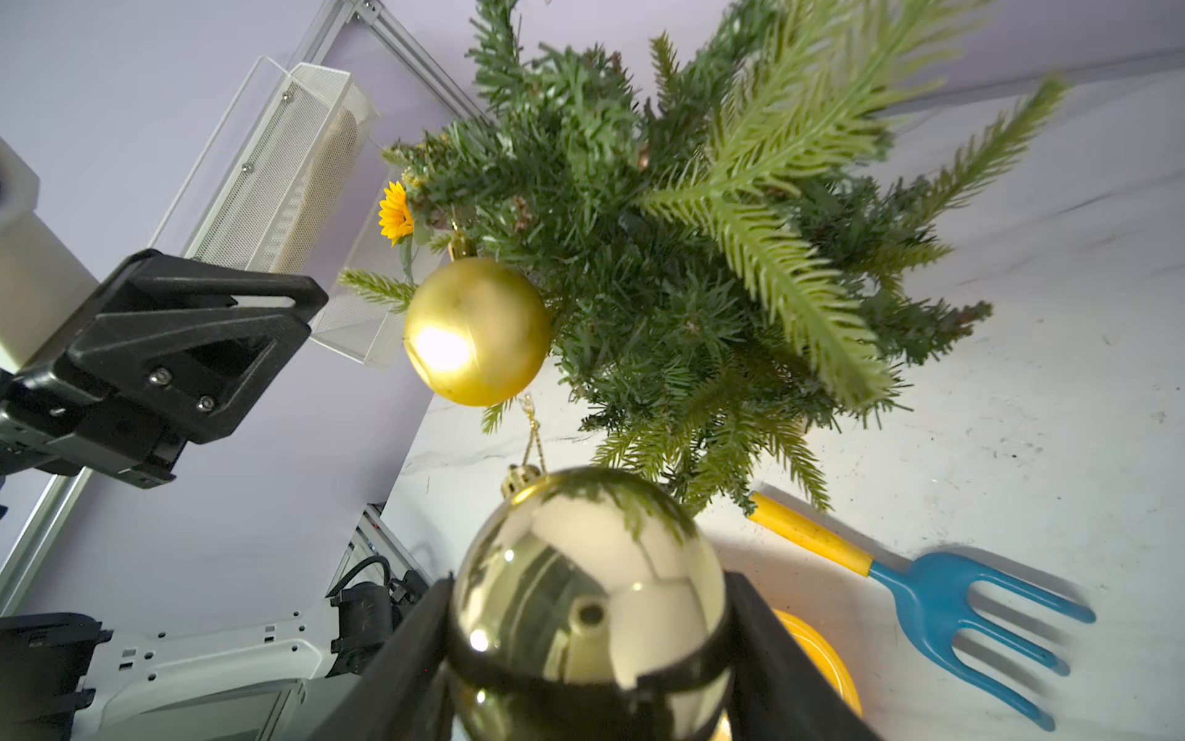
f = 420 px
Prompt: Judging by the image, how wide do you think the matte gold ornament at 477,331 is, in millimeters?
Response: 56 millimeters

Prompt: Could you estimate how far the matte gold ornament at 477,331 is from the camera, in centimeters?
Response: 15.5 centimeters

